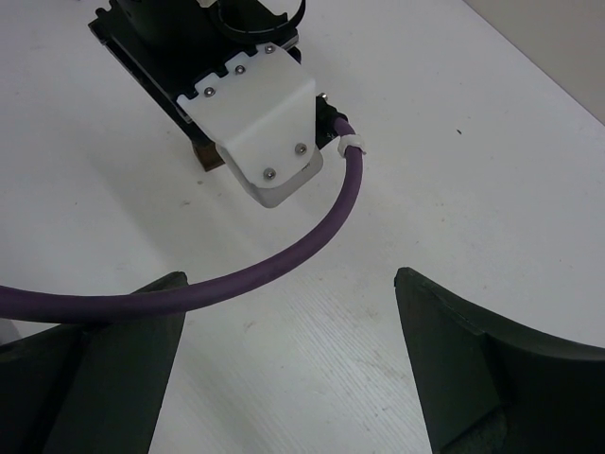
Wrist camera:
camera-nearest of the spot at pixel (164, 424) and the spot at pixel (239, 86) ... The spot at pixel (239, 86).
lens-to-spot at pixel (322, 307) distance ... 36 cm.
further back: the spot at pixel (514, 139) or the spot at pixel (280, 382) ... The spot at pixel (514, 139).
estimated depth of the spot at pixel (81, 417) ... 8 cm.
